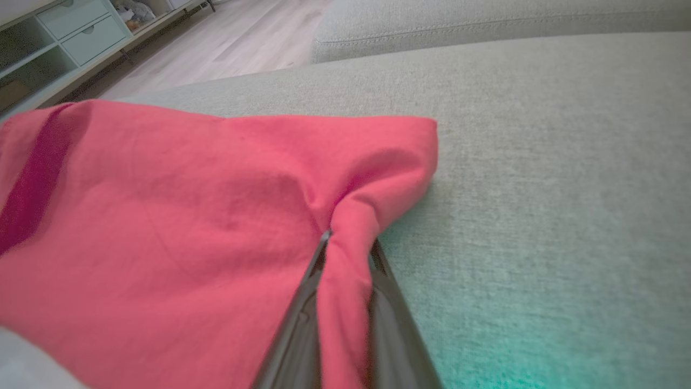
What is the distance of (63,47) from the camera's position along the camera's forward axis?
136.4 cm

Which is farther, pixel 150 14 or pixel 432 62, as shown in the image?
pixel 150 14

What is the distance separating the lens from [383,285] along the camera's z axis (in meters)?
0.07

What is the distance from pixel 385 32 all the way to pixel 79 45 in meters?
2.06

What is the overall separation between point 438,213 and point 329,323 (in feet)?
0.21

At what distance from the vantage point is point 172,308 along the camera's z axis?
0.285ft

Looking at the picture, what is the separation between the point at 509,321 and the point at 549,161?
0.07 metres

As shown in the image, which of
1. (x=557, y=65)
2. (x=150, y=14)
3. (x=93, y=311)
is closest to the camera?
(x=93, y=311)

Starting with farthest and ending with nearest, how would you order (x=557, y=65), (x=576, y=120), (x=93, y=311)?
1. (x=557, y=65)
2. (x=576, y=120)
3. (x=93, y=311)

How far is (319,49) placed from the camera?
415 mm

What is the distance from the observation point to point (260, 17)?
6.107ft

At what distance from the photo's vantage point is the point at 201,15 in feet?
7.71

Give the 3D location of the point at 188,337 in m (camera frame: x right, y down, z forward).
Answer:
(-0.051, 0.039, 0.085)

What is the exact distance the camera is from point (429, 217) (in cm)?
10.8

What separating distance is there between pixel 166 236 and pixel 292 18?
2022 millimetres

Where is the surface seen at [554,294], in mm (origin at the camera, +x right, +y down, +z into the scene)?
(65, 25, 82)

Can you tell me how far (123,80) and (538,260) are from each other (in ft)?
7.83

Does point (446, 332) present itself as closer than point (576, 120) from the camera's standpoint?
Yes

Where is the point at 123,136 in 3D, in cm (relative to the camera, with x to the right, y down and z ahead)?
(-10.1, -3.6, 11.7)

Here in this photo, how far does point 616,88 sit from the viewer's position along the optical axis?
138mm

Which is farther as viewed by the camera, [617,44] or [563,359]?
[617,44]

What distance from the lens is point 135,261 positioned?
98 mm

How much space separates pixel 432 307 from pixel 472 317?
0.01m
